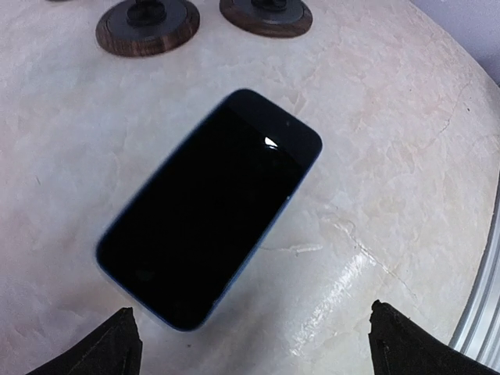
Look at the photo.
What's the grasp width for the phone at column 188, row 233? roughly 7.3 cm
